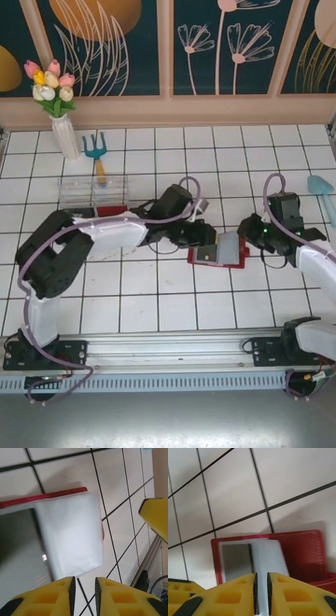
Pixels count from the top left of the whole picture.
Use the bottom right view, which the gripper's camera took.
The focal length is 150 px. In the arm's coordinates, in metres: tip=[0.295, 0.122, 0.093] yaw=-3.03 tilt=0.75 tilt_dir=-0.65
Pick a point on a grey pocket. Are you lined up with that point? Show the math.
Grey pocket: at (235, 561)
Spot straight below the gripper: (305, 558)
Gap right in the picture ≈ -0.088 m
Gap up in the picture ≈ -0.010 m
Picture right, in the arm's axes = (cos(yaw), sin(yaw)) = (cos(-3.03), sin(-3.03)) = (-0.994, -0.111)
Picture up, in the arm's axes = (-sin(yaw), cos(yaw)) = (0.111, -0.994)
Move = gap right × picture right + gap up × picture up = -0.088 × (-0.994, -0.111) + (-0.010) × (0.111, -0.994) = (0.086, 0.020) m
Target = tip + move = (0.295, 0.122) + (0.086, 0.020) = (0.381, 0.142) m
Length of the move = √(0.086² + 0.020²) = 0.088 m
Lined up (within 0.02 m)? 0.088 ≥ 0.02, so no
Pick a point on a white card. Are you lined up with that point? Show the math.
White card: at (269, 553)
Spot straight below the gripper: (305, 558)
Gap right in the picture ≈ -0.039 m
Gap up in the picture ≈ 0.003 m
Picture right, in the arm's axes = (cos(yaw), sin(yaw)) = (cos(-3.03), sin(-3.03)) = (-0.994, -0.111)
Picture up, in the arm's axes = (-sin(yaw), cos(yaw)) = (0.111, -0.994)
Move = gap right × picture right + gap up × picture up = -0.039 × (-0.994, -0.111) + 0.003 × (0.111, -0.994) = (0.039, 0.001) m
Target = tip + move = (0.295, 0.122) + (0.039, 0.001) = (0.334, 0.123) m
Length of the move = √(0.039² + 0.001²) = 0.039 m
Lined up (within 0.02 m)? 0.039 ≥ 0.02, so no
